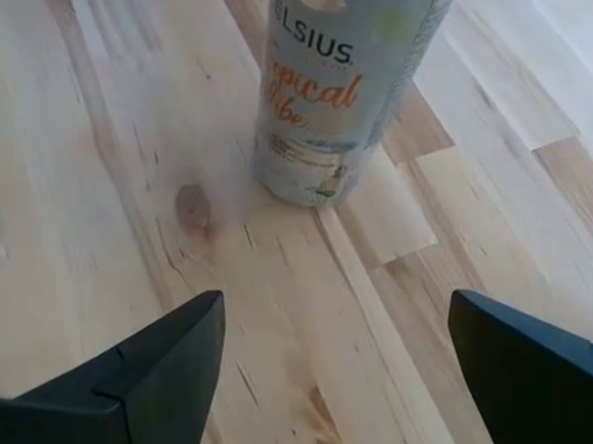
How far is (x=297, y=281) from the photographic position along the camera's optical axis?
206 millimetres

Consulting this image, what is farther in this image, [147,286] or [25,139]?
[25,139]

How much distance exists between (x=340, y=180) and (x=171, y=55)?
0.131m

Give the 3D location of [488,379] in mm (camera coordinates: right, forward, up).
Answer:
(38, 87, -32)

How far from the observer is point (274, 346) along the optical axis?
0.191m

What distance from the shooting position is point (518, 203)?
0.246 m

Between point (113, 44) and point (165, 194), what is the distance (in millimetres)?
105

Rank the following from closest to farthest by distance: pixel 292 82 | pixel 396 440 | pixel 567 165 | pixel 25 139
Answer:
pixel 292 82 < pixel 396 440 < pixel 25 139 < pixel 567 165

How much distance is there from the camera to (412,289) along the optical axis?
0.213m

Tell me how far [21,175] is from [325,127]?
5.82 inches

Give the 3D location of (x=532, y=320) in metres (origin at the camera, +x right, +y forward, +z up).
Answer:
(0.046, 0.085, -0.019)

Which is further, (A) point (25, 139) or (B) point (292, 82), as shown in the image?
(A) point (25, 139)

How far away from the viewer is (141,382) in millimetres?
63

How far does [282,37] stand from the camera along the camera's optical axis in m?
0.148

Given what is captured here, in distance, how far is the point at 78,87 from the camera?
0.237 m

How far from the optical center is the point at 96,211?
20.7cm

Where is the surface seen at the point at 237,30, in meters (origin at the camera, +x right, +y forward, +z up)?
(-0.036, 0.274, 0.118)

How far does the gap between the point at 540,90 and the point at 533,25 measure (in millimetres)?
66

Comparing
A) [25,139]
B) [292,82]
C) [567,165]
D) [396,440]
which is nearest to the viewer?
[292,82]

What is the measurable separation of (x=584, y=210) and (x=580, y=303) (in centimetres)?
5.9

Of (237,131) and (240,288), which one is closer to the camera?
(240,288)

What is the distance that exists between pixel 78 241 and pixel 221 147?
84 mm

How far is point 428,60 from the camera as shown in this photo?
0.288 metres
